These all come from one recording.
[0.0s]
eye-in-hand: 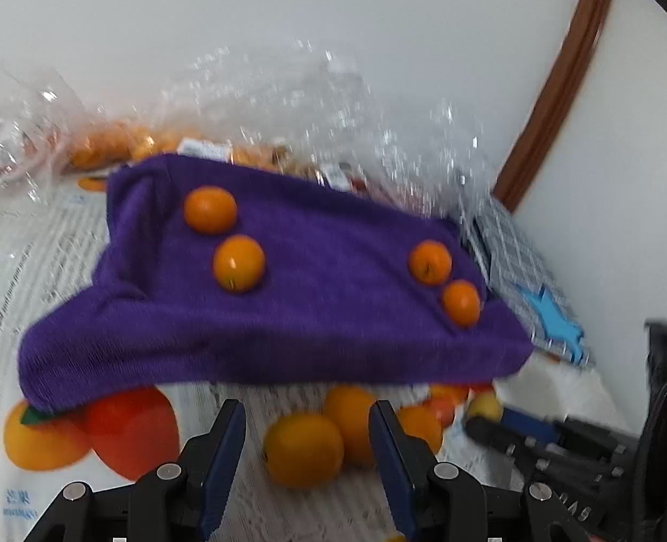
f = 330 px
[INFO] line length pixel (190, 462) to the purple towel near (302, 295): 0.161 meters
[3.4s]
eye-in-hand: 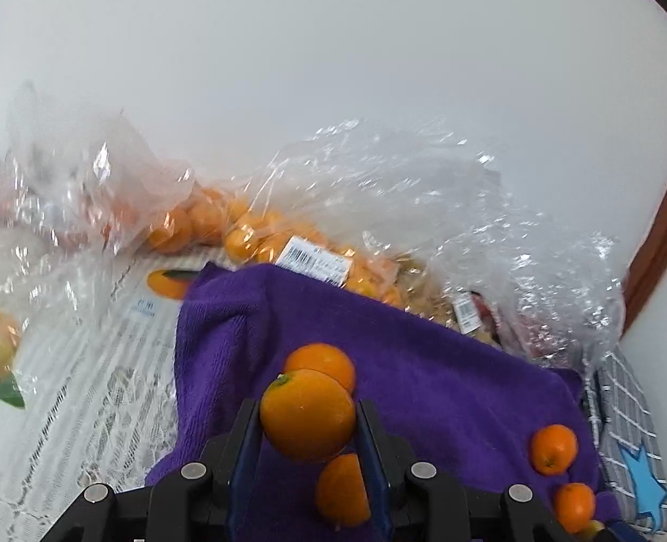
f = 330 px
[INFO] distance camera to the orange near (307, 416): 0.100 meters
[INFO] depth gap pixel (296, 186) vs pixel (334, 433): 0.196 meters
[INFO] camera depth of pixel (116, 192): 0.186 meters
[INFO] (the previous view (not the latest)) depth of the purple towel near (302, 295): 0.226 meters
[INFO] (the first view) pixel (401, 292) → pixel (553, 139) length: 0.642 meters
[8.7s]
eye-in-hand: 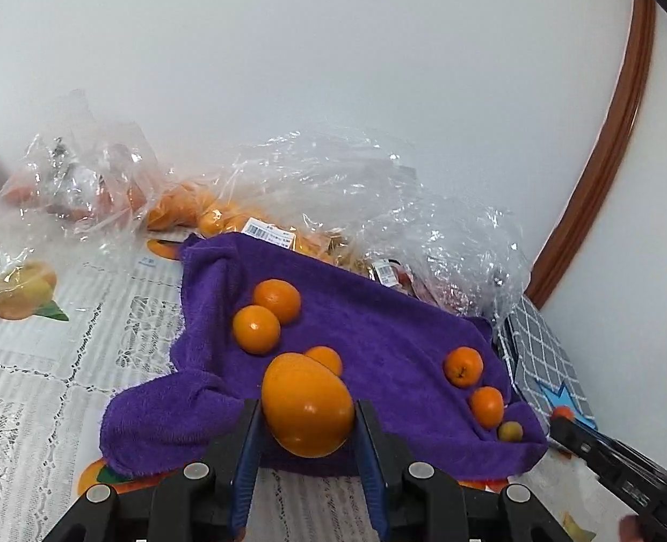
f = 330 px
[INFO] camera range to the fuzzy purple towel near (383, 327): 0.349 meters
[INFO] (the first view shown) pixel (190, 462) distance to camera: 0.069 meters
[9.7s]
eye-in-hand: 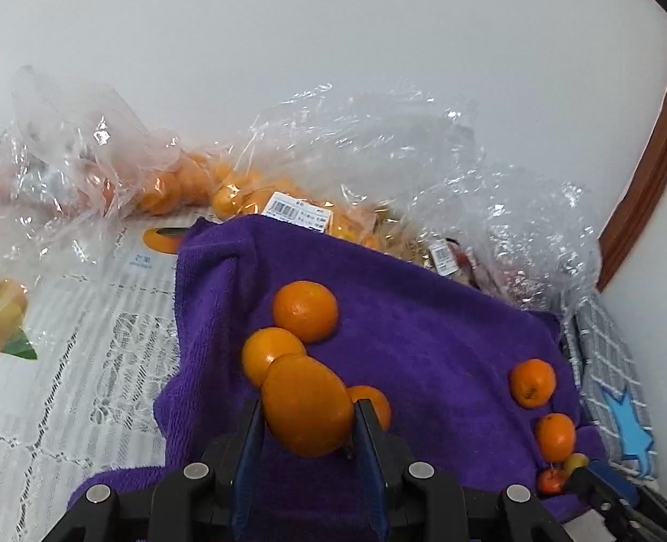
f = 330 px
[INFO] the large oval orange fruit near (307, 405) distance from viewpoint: 0.101 meters
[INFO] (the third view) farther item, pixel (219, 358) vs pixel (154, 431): pixel (219, 358)
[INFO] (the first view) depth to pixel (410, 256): 0.318 meters
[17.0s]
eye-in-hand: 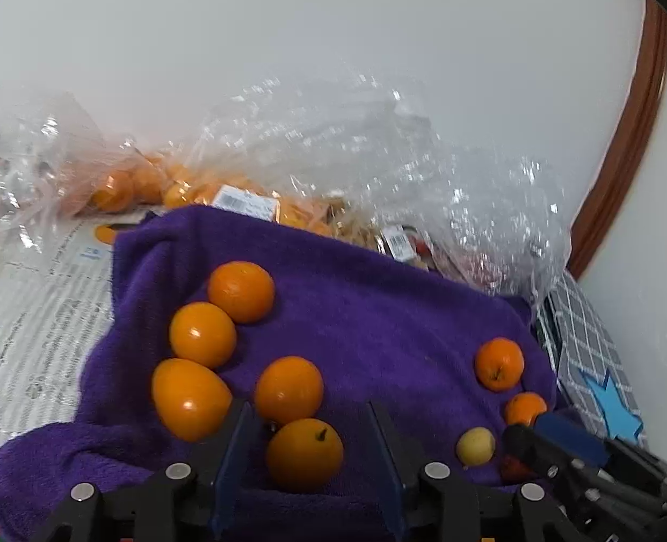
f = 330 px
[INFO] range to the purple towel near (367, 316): 0.254 meters
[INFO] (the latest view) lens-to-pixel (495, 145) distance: 0.444 meters
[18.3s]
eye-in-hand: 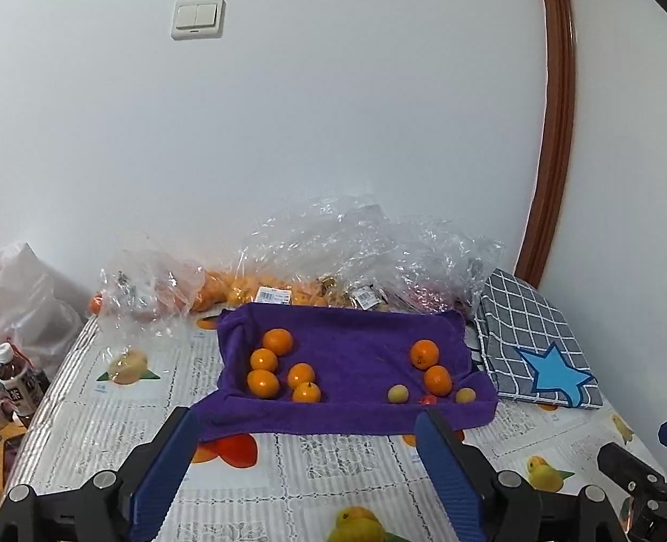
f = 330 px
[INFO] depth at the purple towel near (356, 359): 0.447 meters
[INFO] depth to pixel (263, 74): 0.509 meters
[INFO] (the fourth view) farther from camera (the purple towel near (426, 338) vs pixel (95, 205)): the purple towel near (426, 338)
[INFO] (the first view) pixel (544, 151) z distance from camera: 0.614 meters
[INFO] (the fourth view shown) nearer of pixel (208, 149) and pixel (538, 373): pixel (538, 373)
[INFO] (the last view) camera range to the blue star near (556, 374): 0.437 meters
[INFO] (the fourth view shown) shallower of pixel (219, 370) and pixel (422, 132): pixel (219, 370)
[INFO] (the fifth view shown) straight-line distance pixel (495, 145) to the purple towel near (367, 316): 0.377 meters
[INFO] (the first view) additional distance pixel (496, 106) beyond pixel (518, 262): 0.105 meters
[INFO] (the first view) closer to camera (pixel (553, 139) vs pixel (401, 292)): pixel (401, 292)
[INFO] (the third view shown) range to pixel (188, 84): 0.353 meters
